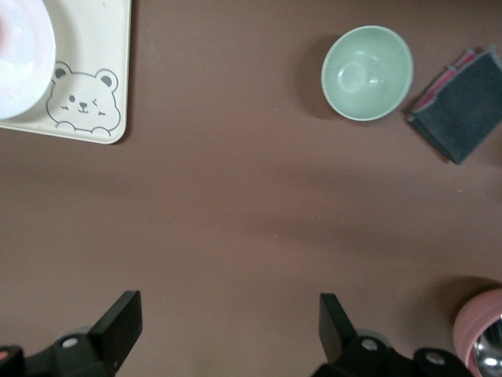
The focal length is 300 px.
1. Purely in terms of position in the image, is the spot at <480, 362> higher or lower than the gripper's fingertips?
lower
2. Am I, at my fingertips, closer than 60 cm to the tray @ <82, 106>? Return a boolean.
true
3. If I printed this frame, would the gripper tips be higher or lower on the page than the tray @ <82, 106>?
lower
